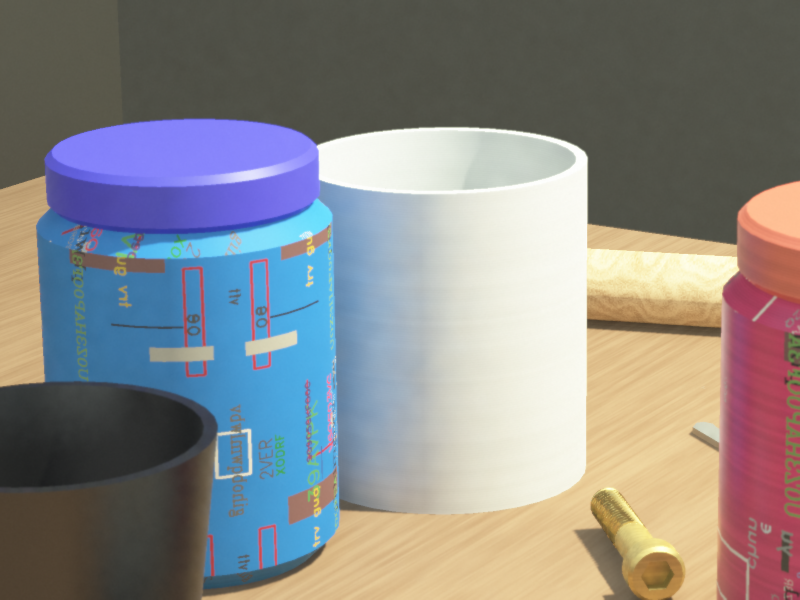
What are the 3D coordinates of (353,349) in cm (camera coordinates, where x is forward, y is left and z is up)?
(75.8, 1.3, -1.4)

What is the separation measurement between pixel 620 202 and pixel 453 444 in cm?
284.1

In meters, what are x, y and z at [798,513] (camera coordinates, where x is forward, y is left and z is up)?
(0.597, -0.089, -0.048)

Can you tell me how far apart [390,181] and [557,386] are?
0.091m

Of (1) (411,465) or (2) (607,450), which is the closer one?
(1) (411,465)

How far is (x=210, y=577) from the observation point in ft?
2.311

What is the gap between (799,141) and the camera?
3.478 m

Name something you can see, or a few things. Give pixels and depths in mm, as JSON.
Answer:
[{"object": "bolt", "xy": [638, 549], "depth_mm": 695}, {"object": "jar", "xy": [207, 312], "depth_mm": 684}]

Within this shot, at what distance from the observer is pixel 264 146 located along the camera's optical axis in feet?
2.331

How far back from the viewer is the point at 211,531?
70.0cm

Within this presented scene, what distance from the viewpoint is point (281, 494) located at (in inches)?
27.81

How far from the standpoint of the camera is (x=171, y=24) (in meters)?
3.715

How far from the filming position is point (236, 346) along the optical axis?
689mm

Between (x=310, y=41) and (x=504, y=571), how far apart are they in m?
2.971

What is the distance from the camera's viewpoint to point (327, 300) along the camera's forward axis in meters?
0.712

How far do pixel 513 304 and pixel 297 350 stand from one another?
0.253 feet

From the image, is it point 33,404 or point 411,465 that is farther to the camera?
point 411,465

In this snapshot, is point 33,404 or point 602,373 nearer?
point 33,404
